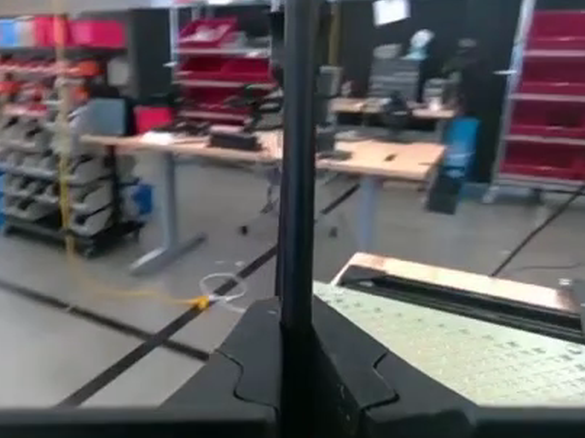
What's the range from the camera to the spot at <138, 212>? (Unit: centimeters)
About 326.3 centimeters

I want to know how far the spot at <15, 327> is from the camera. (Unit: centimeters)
About 207.3 centimeters

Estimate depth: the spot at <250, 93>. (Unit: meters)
About 2.754 meters

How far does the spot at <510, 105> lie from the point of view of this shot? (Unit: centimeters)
About 417.5 centimeters

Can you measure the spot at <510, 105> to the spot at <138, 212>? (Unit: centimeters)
About 318.9 centimeters

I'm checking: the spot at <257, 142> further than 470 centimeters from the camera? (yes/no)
No

